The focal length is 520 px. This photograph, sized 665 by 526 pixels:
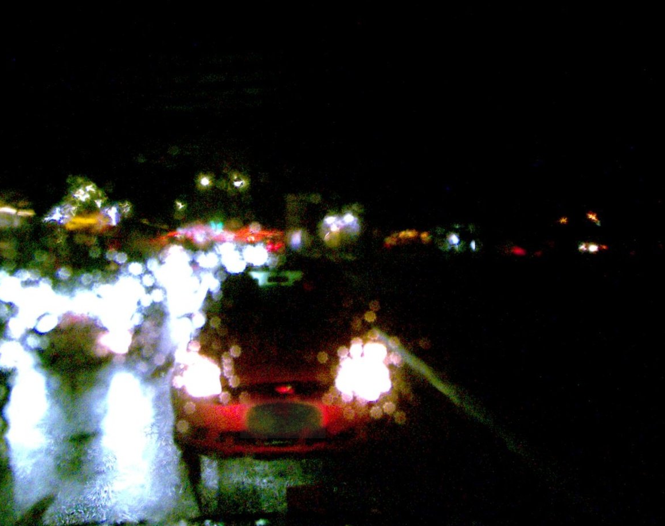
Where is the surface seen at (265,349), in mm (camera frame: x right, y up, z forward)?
(-514, -652, 3937)

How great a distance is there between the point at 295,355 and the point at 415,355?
3.57 meters

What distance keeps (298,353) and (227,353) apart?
0.54 metres

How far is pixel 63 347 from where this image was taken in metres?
7.75

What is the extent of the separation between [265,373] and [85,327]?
5417 millimetres

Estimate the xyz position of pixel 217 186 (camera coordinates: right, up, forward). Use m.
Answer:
(-17.69, 11.70, 78.24)

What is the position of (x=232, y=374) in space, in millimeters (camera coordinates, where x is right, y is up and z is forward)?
(-720, -782, 3672)

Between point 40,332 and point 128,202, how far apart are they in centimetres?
6920

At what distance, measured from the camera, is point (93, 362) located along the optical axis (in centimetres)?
775

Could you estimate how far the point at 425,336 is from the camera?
834 cm

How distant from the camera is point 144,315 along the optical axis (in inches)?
354

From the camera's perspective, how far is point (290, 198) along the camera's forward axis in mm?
41582

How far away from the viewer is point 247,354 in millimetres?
3856

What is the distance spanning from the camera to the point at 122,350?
809cm

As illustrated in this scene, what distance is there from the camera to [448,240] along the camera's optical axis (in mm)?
64974

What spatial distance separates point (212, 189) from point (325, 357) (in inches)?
3029

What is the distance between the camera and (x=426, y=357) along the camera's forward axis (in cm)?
695
